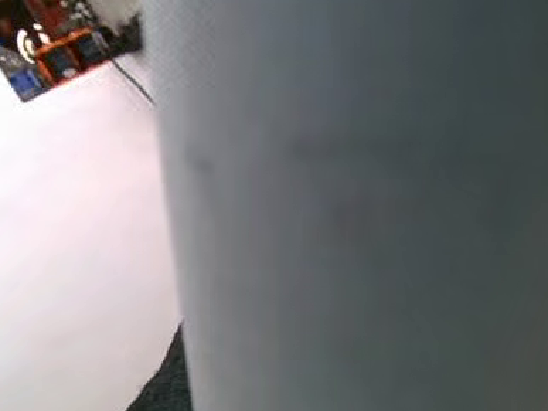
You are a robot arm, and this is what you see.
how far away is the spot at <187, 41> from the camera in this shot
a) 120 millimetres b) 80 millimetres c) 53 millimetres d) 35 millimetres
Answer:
c
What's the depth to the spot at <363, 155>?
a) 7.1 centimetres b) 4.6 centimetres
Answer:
b
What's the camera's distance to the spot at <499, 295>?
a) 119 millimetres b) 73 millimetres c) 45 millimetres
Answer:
c
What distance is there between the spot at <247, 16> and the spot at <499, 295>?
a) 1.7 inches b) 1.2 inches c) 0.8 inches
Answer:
b
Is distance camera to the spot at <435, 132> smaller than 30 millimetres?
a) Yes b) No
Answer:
b
